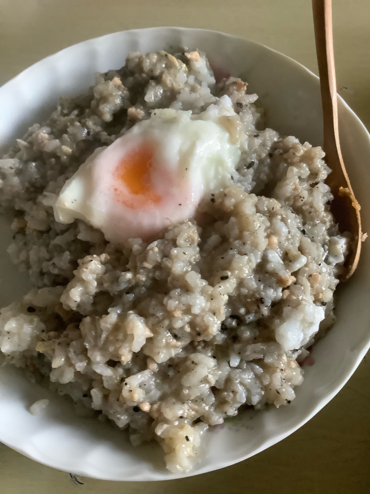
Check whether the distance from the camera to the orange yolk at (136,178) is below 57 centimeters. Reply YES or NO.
YES
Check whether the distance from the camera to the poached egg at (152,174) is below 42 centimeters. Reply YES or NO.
YES
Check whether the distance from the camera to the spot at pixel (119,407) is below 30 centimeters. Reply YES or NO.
YES
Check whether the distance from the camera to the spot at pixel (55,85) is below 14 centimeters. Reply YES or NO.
NO
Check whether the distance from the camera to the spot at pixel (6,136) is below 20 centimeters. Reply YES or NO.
NO
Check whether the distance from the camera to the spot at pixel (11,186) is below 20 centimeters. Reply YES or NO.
NO
